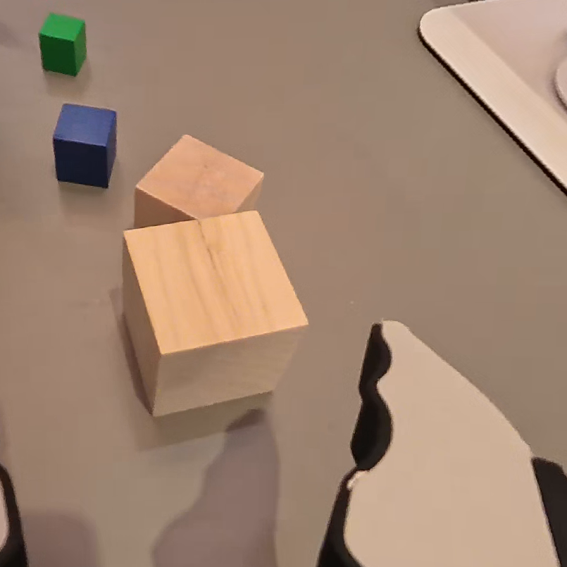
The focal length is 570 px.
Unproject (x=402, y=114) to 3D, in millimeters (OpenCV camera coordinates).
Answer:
(62, -92, 355)

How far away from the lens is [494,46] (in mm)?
410

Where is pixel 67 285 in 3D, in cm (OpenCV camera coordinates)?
(-9.4, 0.1, 23.3)

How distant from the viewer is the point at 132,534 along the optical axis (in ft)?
0.592

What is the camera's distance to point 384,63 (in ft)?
1.251

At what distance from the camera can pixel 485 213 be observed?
0.321 m

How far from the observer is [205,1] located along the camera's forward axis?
1.255ft

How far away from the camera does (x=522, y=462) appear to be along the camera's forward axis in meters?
0.091

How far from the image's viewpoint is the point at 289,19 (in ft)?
1.276

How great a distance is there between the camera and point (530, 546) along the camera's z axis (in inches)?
3.01

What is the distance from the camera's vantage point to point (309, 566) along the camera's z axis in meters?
0.190
